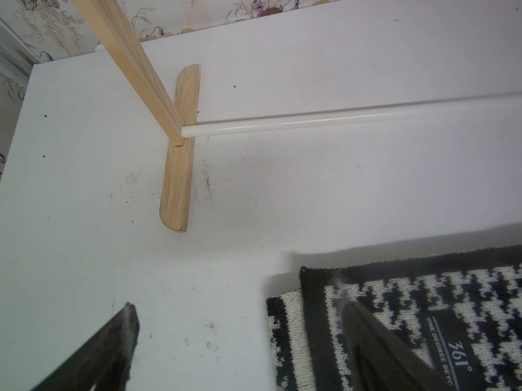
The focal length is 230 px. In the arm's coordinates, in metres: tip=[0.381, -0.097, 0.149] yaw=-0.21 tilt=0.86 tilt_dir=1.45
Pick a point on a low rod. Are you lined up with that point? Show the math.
Low rod: at (344, 118)
Where the gripper would land if it went straight down: (256, 296)
Offset right in the picture ≈ 0.110 m
Offset up in the picture ≈ 0.185 m
Picture right, in the arm's axes = (cos(yaw), sin(yaw)) = (cos(-0.21), sin(-0.21)) = (0.978, -0.208)
Picture up, in the arm's axes = (-sin(yaw), cos(yaw)) = (0.208, 0.978)
Move = offset right × picture right + offset up × picture up = 0.110 × (0.978, -0.208) + 0.185 × (0.208, 0.978) = (0.146, 0.158) m
New position = tip + move = (0.381, -0.097) + (0.146, 0.158) = (0.527, 0.061) m
Length of the move = √(0.146² + 0.158²) = 0.215 m
Lined up (within 0.02 m)? 0.215 ≥ 0.02, so no
